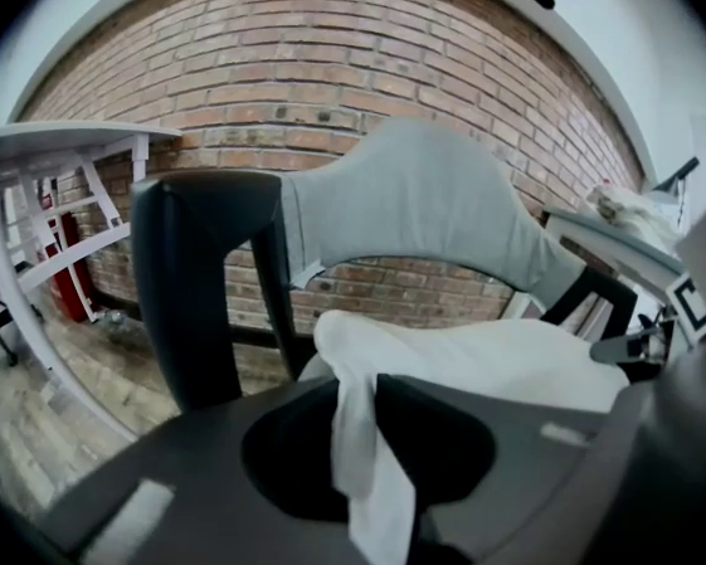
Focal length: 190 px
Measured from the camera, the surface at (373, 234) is 29.5 centimetres away.
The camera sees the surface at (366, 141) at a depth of 24.5 centimetres.
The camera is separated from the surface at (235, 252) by 54.2 centimetres.
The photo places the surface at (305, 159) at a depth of 43.0 centimetres.
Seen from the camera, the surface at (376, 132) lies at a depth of 24.9 centimetres.
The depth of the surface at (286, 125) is 38.4 centimetres.
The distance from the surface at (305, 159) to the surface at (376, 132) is 25.4 centimetres.
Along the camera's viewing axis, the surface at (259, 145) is 40.3 centimetres out.
